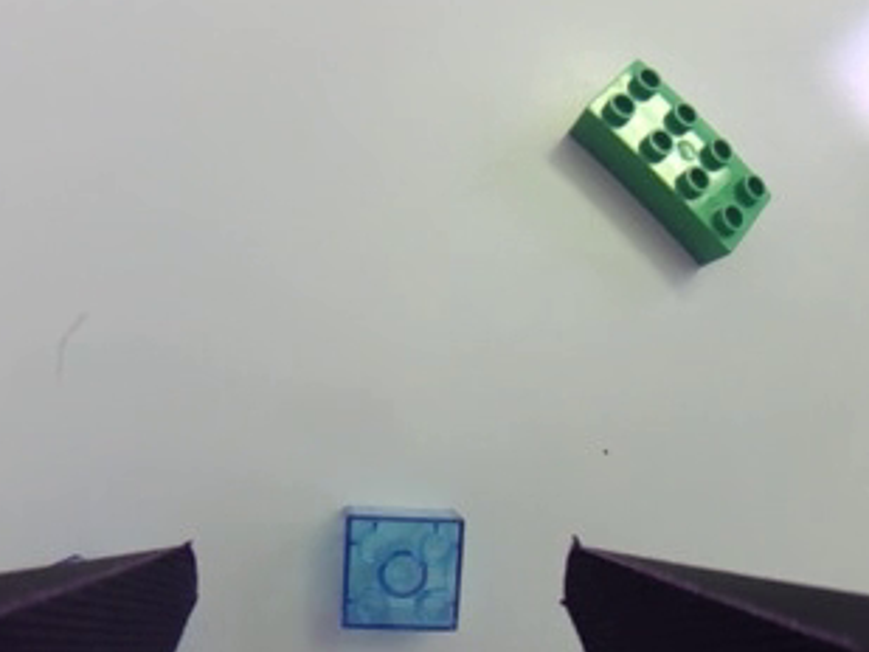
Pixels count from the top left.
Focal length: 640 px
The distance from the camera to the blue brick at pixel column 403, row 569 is 16.2 centimetres.
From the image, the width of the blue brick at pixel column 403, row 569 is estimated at 3.0 centimetres.
